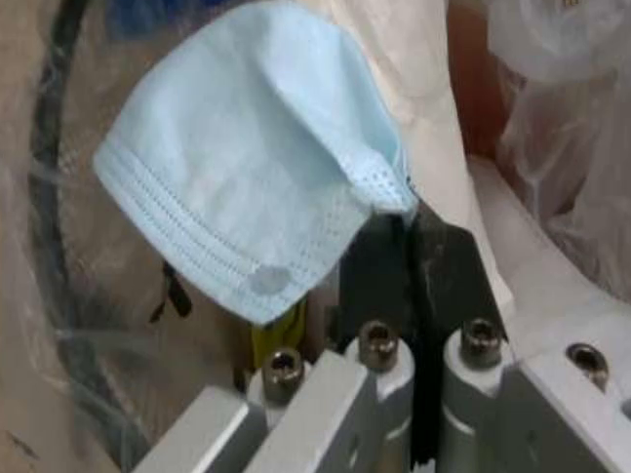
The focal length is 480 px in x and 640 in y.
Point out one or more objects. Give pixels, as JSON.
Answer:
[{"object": "pale blue pleated mask", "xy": [249, 162]}]

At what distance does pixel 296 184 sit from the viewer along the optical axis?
120 mm

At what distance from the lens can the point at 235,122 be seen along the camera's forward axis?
0.404ft

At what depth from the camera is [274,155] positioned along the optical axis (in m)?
0.12

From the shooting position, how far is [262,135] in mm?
122

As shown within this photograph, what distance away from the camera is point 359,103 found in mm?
126

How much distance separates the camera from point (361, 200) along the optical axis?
0.388 feet

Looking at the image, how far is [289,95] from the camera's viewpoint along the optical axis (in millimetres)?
120

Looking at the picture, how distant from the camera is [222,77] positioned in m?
0.12
